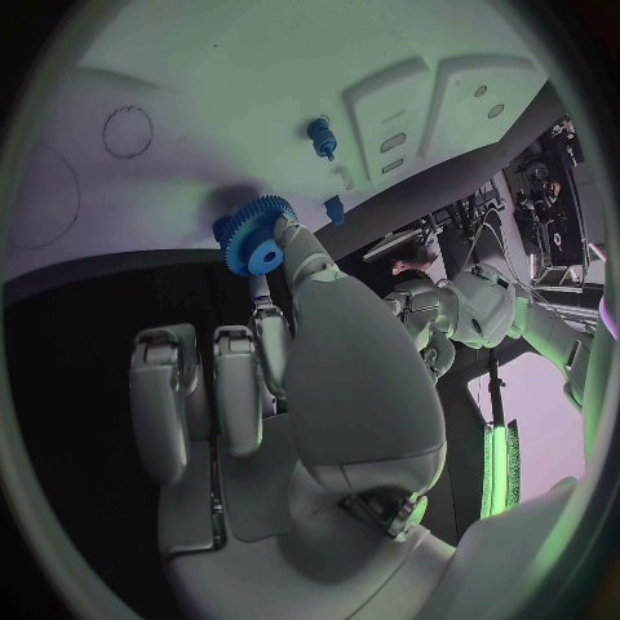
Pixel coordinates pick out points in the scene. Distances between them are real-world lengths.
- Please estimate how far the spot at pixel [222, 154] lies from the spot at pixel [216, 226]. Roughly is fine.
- 6 centimetres
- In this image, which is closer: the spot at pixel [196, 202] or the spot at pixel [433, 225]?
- the spot at pixel [196, 202]
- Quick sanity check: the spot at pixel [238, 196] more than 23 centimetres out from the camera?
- no
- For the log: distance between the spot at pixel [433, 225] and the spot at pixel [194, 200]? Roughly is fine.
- 142 centimetres
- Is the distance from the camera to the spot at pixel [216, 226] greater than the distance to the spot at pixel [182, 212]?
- yes
